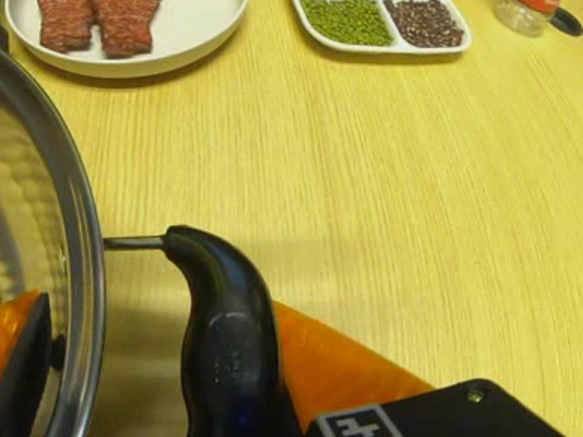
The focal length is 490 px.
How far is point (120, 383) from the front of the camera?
0.227 metres

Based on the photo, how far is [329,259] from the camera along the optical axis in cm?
28.6

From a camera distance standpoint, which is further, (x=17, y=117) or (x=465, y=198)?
(x=465, y=198)

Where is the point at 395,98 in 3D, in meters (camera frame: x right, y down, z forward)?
(0.084, -0.098, 0.357)

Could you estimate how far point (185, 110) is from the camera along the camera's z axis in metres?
0.319

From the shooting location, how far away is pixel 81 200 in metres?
0.115

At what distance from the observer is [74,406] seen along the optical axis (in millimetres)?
92

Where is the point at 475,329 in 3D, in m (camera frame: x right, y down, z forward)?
(0.117, 0.081, 0.277)

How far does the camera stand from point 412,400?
0.089m

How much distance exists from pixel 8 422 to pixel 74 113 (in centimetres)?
27.9

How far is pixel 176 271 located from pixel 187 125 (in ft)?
0.384

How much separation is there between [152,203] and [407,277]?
0.536 ft

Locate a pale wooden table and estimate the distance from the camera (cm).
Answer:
(457,182), 32.8 cm

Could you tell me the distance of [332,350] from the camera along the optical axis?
4.71 inches

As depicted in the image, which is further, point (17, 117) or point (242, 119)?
point (242, 119)

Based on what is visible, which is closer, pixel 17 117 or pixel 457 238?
pixel 17 117

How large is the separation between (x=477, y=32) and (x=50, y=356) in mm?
460

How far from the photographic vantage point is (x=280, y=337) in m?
0.125
